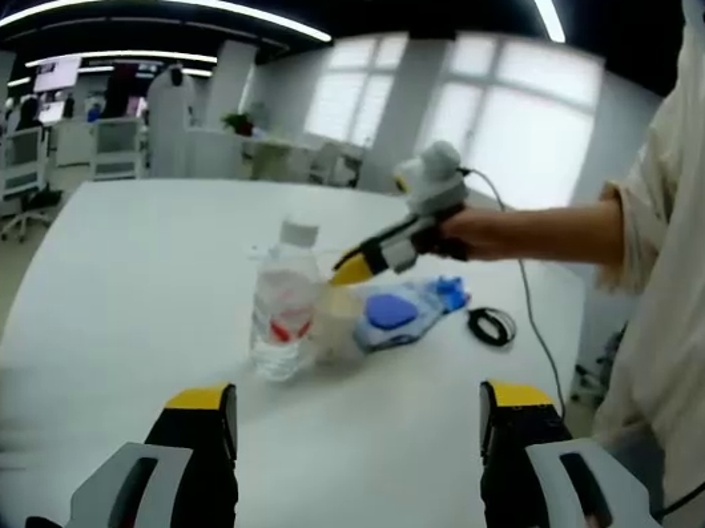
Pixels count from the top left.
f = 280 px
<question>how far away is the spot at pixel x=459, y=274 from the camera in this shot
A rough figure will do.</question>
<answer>75 centimeters</answer>
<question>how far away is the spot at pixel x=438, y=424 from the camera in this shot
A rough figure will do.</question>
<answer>28 centimeters</answer>
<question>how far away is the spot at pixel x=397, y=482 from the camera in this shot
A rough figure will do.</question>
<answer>21 centimeters</answer>
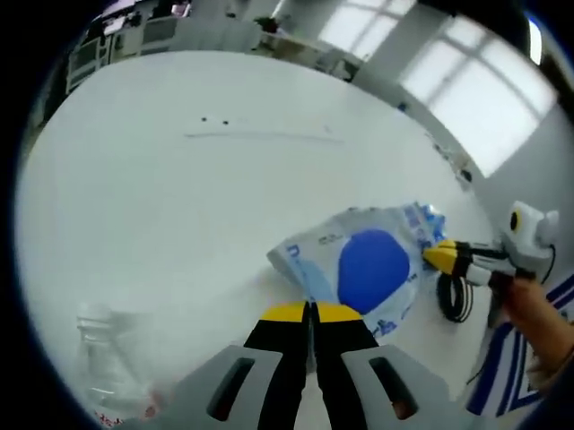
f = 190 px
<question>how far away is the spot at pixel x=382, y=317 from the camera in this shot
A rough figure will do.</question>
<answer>16 centimeters</answer>
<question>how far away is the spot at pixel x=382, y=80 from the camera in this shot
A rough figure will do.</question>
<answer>127 centimeters</answer>
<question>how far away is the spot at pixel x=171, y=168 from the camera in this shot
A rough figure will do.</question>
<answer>16 centimeters</answer>
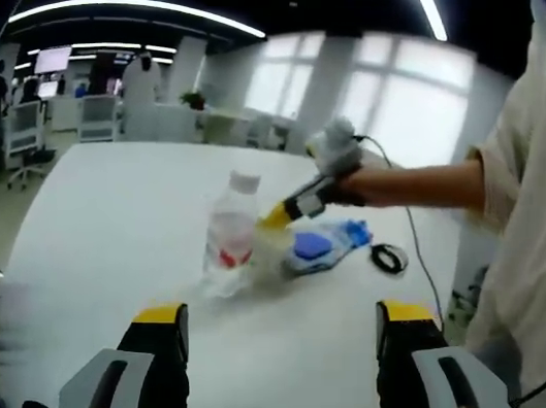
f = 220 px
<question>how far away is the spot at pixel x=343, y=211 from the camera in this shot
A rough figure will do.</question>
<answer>74 centimeters</answer>
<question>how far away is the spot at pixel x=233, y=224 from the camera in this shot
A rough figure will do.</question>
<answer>24 centimeters</answer>
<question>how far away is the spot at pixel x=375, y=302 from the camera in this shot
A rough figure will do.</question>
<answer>35 centimeters</answer>
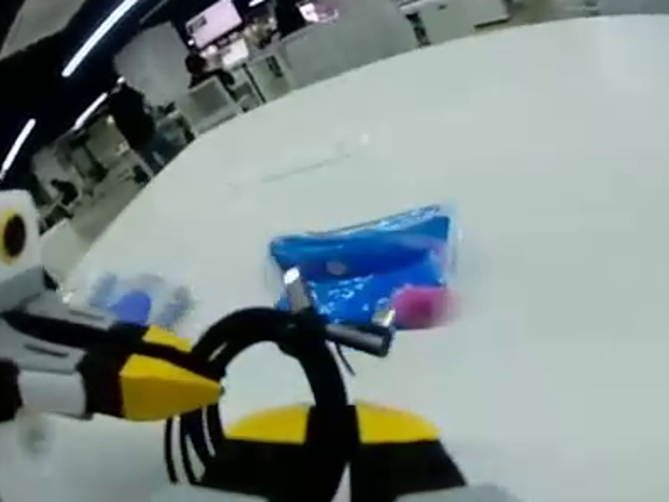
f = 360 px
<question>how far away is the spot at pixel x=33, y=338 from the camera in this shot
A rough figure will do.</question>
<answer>12 centimeters</answer>
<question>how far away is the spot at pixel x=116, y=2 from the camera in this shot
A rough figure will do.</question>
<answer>296 centimeters</answer>
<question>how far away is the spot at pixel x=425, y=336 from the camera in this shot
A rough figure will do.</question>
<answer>20 centimeters</answer>
